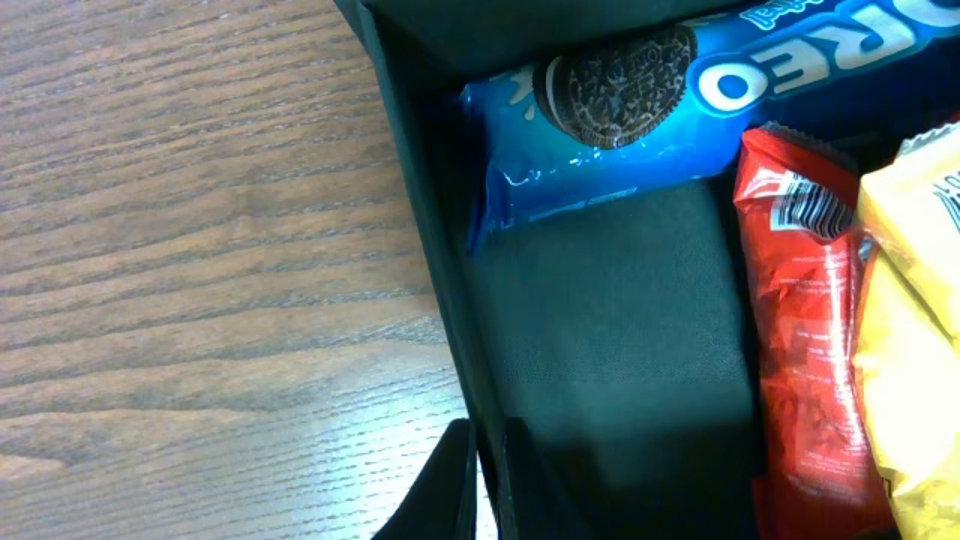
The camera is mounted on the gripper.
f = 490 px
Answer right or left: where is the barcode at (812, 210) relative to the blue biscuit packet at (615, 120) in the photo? right
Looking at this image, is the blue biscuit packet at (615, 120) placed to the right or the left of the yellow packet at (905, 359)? left
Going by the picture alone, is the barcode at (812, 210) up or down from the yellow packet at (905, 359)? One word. up
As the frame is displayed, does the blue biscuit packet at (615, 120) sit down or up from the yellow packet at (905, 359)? up
